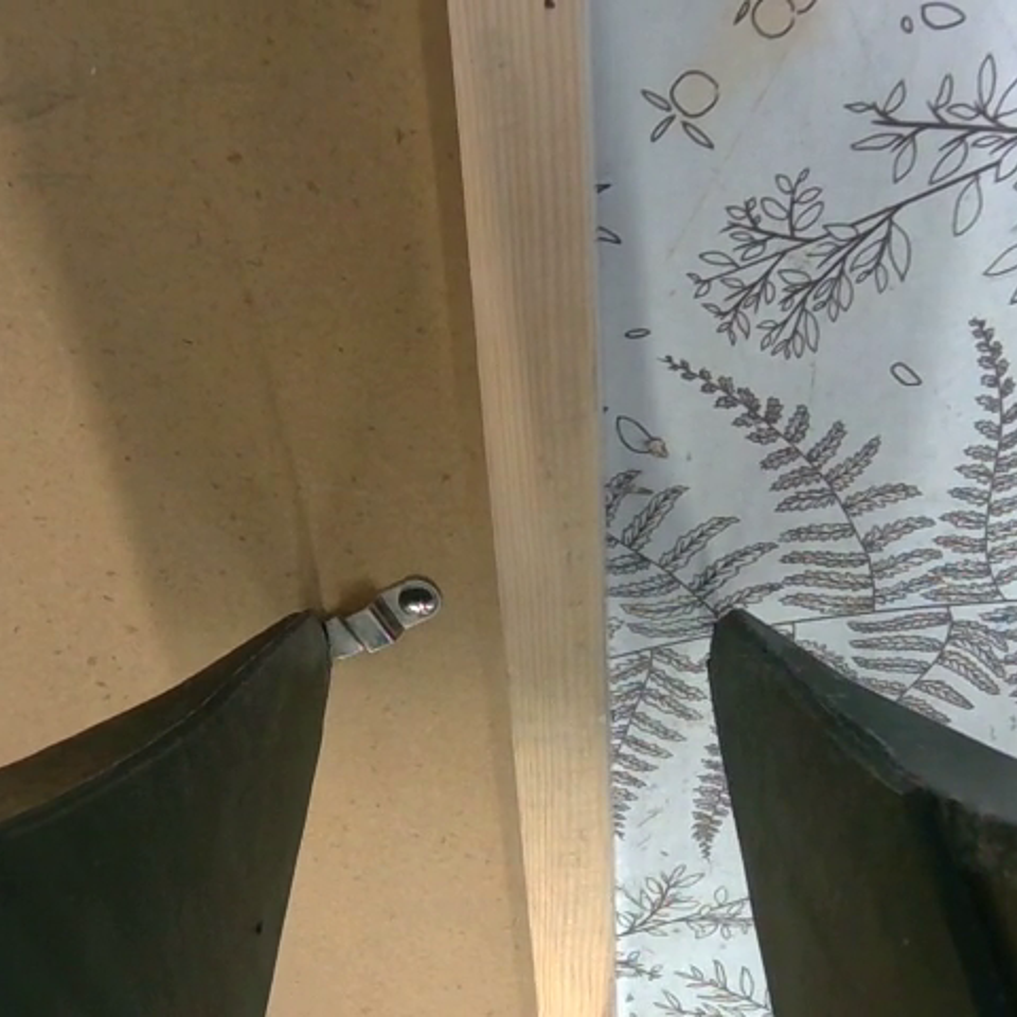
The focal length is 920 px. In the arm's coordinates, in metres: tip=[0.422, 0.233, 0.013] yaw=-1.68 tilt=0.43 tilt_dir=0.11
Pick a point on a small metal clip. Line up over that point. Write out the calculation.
Small metal clip: at (359, 634)
Going straight down, the gripper lands at: (516, 631)
Gap right in the picture ≈ -0.026 m
Gap up in the picture ≈ -0.002 m
Picture right, in the arm's axes = (cos(yaw), sin(yaw)) = (cos(-1.68), sin(-1.68)) = (-0.109, -0.994)
Picture up, in the arm's axes = (-sin(yaw), cos(yaw)) = (0.994, -0.109)
Move = gap right * picture right + gap up * picture up = -0.026 * (-0.109, -0.994) + (-0.002) * (0.994, -0.109) = (0.001, 0.026) m
Target = tip + move = (0.422, 0.233) + (0.001, 0.026) = (0.423, 0.259) m
Distance to move = sqrt(0.001^2 + 0.026^2) = 0.026 m
Lined up before moving (within 0.02 m)? 0.026 >= 0.02, so no
